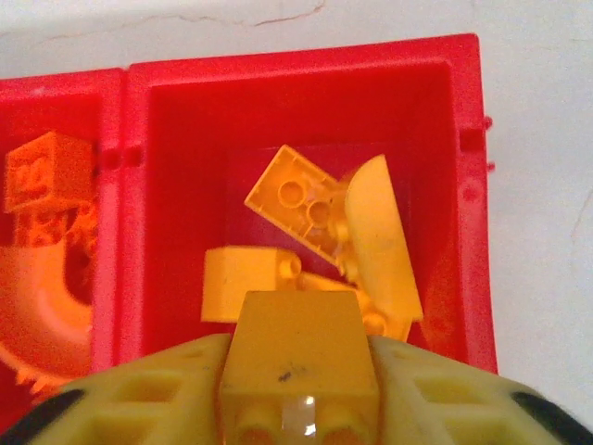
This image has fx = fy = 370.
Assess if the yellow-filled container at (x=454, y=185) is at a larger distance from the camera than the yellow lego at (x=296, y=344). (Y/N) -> Y
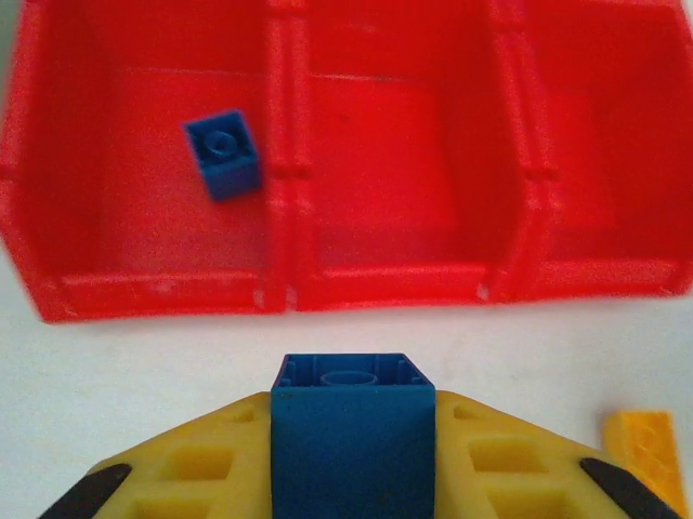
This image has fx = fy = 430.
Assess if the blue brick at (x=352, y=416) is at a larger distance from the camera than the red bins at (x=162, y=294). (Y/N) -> N
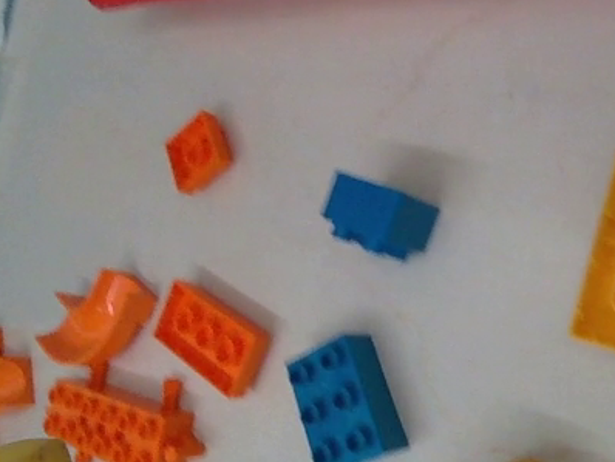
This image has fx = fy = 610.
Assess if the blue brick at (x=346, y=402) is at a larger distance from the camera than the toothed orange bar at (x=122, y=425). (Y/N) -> N
